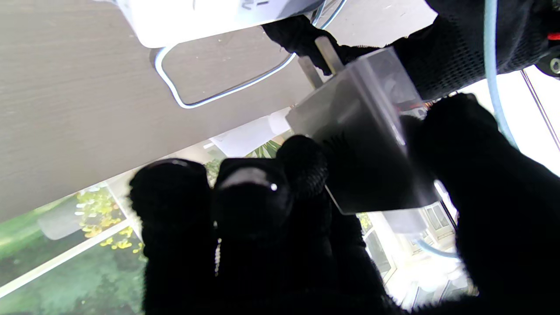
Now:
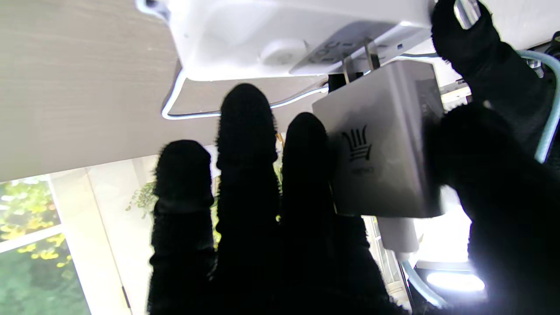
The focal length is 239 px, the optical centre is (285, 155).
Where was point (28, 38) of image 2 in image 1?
[41, 49]
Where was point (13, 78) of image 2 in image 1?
[44, 87]
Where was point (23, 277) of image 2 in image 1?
[110, 264]
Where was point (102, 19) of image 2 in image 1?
[84, 18]
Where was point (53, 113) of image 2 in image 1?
[85, 116]
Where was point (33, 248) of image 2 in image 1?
[111, 241]
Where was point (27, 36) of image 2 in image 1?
[40, 47]
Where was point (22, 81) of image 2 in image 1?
[51, 89]
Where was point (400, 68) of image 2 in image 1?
moved
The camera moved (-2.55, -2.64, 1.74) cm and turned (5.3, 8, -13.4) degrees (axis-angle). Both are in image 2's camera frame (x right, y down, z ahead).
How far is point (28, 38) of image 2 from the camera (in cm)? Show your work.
In image 1: (41, 49)
Lens distortion: too large to triangulate
Depth by eye ≈ 8.3 cm
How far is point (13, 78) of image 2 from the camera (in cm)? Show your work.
In image 1: (44, 87)
Lens distortion: too large to triangulate
Depth by eye ≈ 10.2 cm
